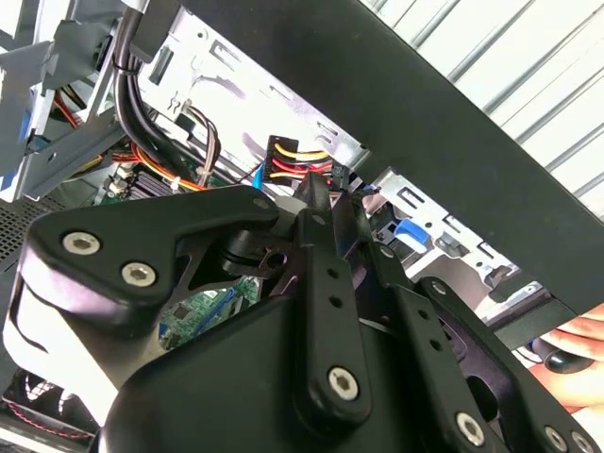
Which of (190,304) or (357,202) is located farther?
(190,304)

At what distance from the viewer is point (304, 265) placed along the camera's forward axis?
9.2 cm

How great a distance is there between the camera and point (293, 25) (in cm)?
12.1

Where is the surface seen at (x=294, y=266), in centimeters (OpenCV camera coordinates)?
(-0.2, 1.1, 9.9)

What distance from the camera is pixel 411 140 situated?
0.14 meters

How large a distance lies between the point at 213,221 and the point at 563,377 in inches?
20.75

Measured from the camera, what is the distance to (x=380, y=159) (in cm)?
14.5

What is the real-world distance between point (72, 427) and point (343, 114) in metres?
0.37

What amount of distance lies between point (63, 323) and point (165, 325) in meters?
0.43

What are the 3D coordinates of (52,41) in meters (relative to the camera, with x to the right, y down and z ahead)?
(-0.094, -0.069, 0.140)

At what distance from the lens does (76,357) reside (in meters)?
0.07

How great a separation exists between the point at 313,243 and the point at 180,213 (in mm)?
35

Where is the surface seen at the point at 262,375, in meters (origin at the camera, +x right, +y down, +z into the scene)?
(-0.007, 0.027, 0.066)

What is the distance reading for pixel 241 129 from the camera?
32.7cm

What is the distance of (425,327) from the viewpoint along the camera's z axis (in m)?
0.09

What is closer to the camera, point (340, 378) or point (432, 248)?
point (340, 378)

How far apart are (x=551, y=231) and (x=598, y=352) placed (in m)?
0.28

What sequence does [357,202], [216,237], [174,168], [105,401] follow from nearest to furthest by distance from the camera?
[105,401] → [216,237] → [357,202] → [174,168]

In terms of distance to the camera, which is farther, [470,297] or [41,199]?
[41,199]

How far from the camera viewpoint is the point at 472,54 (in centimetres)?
27.7

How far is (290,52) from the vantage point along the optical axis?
4.97 inches

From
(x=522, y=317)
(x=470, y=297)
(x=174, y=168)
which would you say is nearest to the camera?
(x=522, y=317)

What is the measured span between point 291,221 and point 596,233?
128 millimetres
